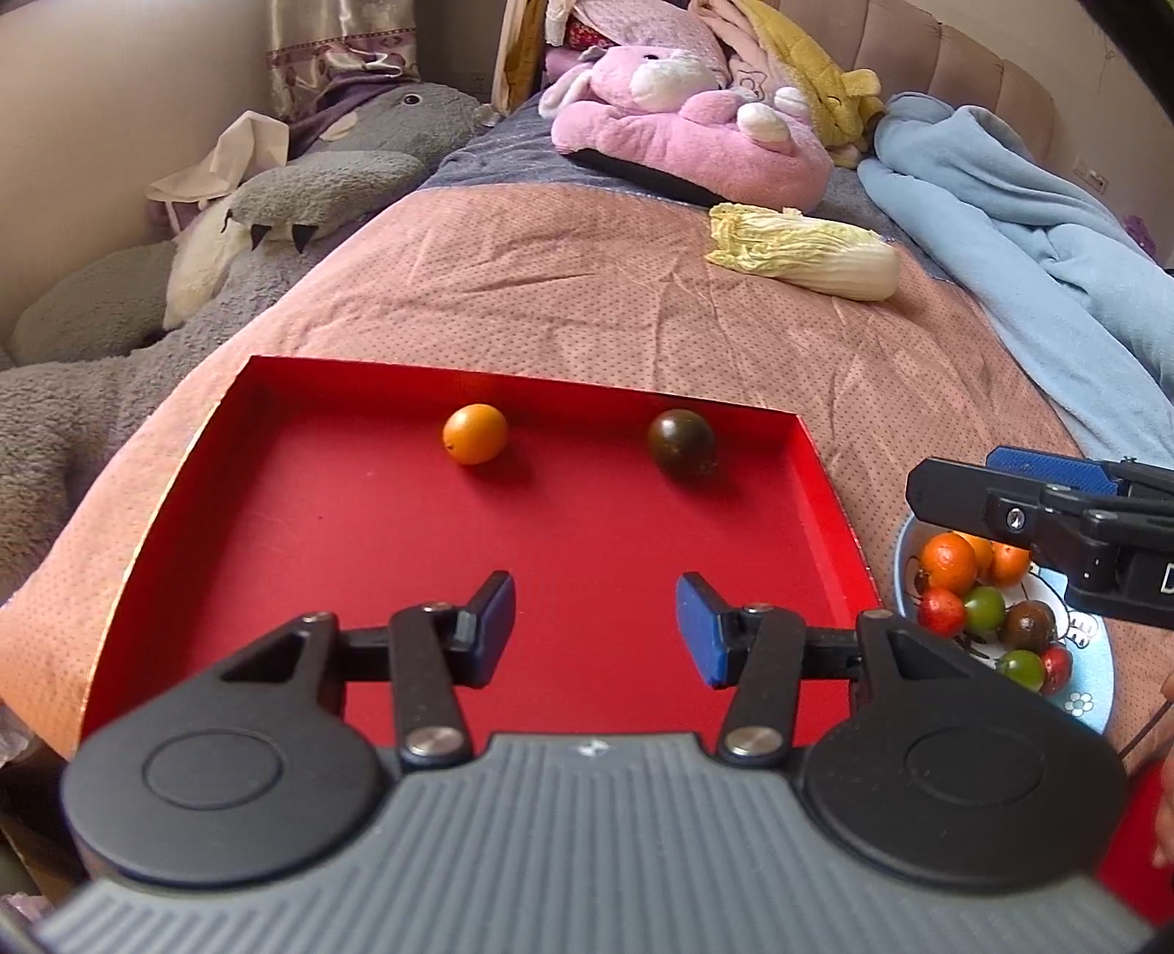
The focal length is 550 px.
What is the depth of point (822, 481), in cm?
28.7
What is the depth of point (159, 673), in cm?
16.0
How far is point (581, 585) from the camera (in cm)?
24.7
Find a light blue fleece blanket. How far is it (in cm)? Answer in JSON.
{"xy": [980, 180], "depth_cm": 65.1}
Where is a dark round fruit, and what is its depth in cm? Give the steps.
Position in the image: (682, 445)
Edges: (681, 409), (681, 477)
Size in pixels = 477 - 409 = 68 px
Actual size: about 3.7 cm
Depth = focal length * actual size / size in pixels = 550 * 3.7 / 68 = 29.9 cm
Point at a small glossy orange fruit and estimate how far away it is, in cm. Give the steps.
Position in the image: (475, 435)
Edges: (445, 449), (505, 419)
Size in pixels = sqrt((505 - 445)^2 + (449 - 419)^2) = 67 px
Actual size: about 3.4 cm
Depth = focal length * actual size / size in pixels = 550 * 3.4 / 67 = 27.9 cm
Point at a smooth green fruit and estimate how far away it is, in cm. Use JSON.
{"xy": [1021, 664], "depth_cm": 22.3}
